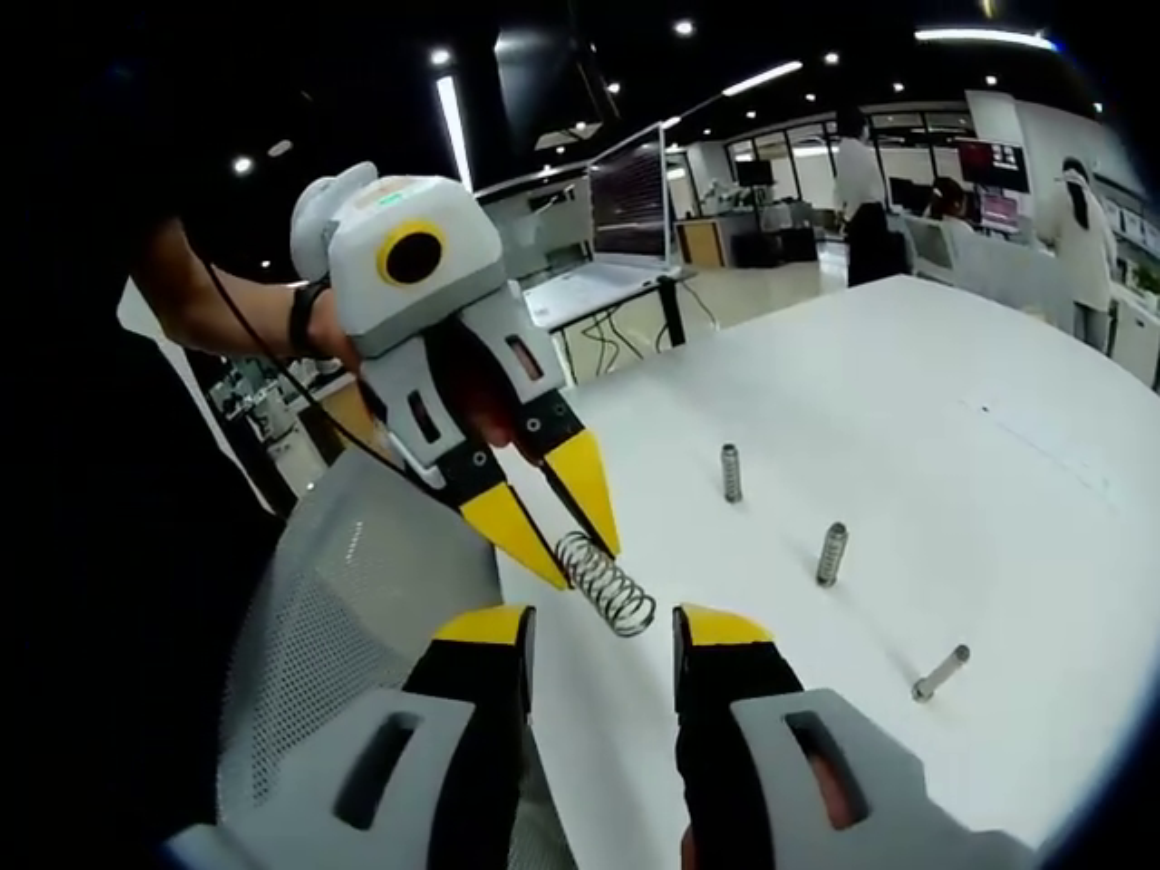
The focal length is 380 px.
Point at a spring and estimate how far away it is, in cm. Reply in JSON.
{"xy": [622, 602], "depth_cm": 11.5}
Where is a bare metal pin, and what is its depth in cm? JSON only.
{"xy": [731, 463], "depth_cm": 30.5}
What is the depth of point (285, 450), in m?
3.97
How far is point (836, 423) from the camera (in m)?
0.37
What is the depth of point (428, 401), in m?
0.15
